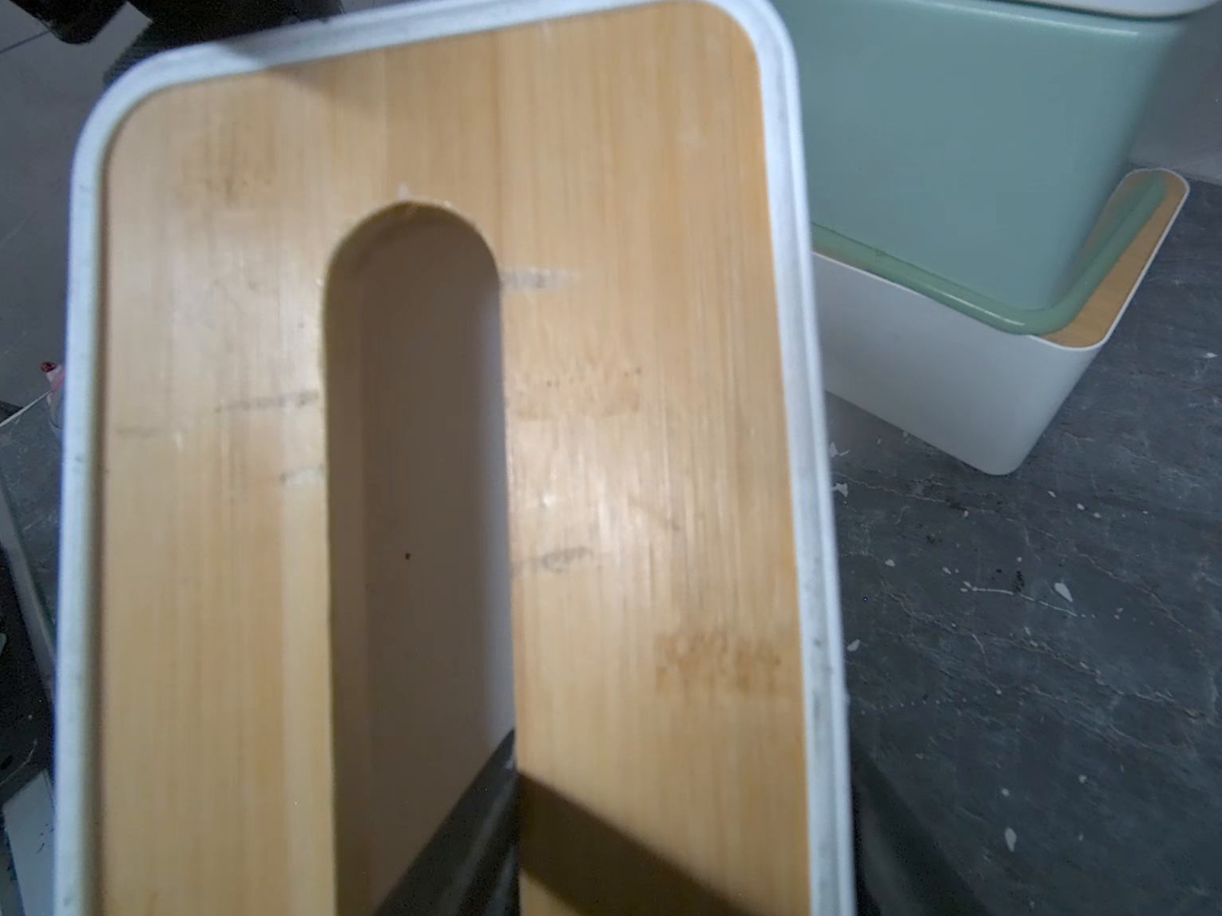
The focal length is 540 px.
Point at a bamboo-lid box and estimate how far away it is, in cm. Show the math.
Position in the image: (638, 382)
Endpoints: (69, 449), (825, 449)
Apparent size = 825 - 69 = 756 px
True size ≈ 11.8 cm
Distance from the camera = focal length × true size / apparent size = 540 × 11.8 / 756 = 8.4 cm
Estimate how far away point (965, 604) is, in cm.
25.8
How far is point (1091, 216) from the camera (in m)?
0.179
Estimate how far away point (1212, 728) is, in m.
0.220
